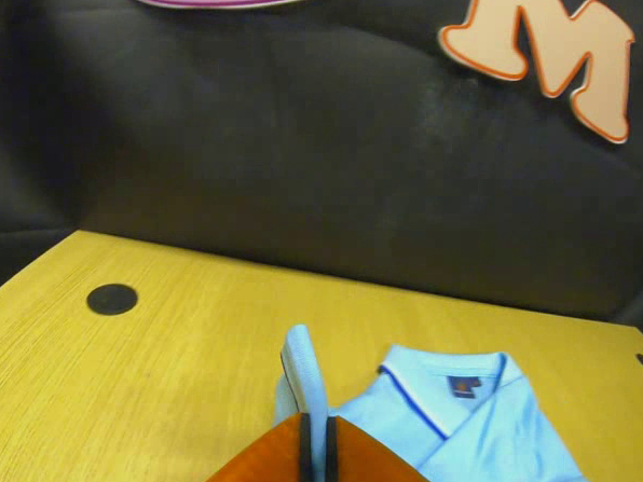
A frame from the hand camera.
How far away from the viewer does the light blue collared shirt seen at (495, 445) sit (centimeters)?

19.8 cm.

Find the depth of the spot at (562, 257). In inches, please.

16.1 in.

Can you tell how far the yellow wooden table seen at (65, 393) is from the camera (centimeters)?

17.2 cm.

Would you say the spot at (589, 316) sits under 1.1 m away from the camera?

Yes.

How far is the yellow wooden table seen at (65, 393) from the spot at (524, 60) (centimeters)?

56.2 cm.

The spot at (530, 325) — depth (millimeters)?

414 mm.

